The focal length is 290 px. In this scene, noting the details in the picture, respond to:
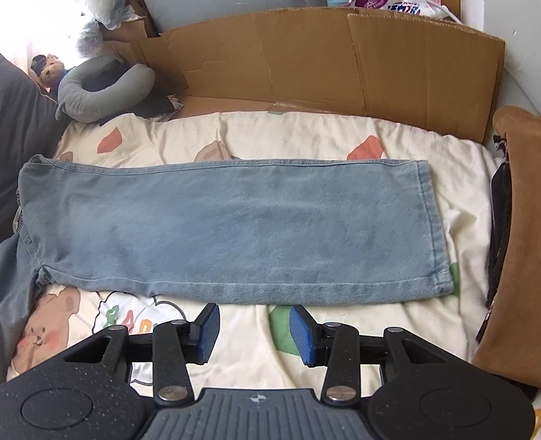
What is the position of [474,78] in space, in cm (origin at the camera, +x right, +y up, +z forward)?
(30.0, 21.5, 30.5)

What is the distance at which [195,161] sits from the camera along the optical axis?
1.739 feet

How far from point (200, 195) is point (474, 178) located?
430mm

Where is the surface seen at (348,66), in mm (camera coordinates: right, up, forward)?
(137, 273, 442)

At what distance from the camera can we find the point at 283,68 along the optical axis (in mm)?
537

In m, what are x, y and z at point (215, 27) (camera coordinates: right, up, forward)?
(-0.116, 0.431, 0.527)

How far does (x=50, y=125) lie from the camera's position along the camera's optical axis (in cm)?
61.0

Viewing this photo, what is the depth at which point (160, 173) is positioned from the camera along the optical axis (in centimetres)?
52.3

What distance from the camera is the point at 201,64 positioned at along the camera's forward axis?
2.119ft

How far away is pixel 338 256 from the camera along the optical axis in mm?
336

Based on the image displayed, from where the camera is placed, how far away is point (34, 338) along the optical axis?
368 millimetres

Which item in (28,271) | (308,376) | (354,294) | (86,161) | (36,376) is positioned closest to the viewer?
(36,376)

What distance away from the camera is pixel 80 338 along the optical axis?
0.353 m

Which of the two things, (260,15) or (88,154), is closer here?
(260,15)

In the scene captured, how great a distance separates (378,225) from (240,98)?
1.642ft

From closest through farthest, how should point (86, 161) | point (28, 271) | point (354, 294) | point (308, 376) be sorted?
point (308, 376) → point (354, 294) → point (28, 271) → point (86, 161)

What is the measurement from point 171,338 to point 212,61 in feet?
2.299

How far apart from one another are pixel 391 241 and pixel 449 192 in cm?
12.8

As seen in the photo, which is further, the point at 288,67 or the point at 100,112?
the point at 100,112

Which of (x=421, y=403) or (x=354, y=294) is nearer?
(x=421, y=403)

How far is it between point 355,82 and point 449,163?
21.8 centimetres

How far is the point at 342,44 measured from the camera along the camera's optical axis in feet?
1.355

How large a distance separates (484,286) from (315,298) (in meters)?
0.209
